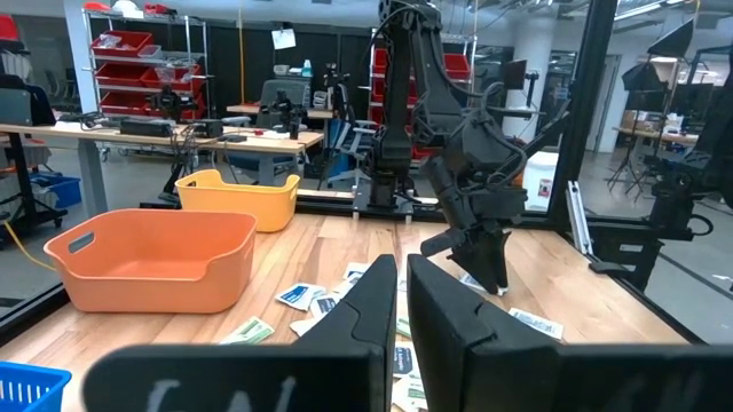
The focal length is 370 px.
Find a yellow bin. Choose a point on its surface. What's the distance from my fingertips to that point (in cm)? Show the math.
Where the fingertips would meet: pixel (403, 274), depth ≈ 11.0 cm
Yellow bin: pixel (210, 195), depth ≈ 62.6 cm
Ahead = object depth − fingertip depth = 62.6 − 11.0 = 51.6 cm
Right of the fingertips ≈ -28.0 cm
Down from the fingertips ≈ -4.3 cm
Straight-line distance = √(ahead² + right² + down²) = √(51.6² + (-28.0)² + (-4.3)²) = 58.9 cm
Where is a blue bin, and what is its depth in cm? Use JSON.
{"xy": [31, 389], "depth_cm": 25.5}
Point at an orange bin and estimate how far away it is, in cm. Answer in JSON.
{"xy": [146, 259], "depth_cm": 51.0}
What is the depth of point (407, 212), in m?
0.753
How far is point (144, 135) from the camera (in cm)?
202.5
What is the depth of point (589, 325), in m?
0.443
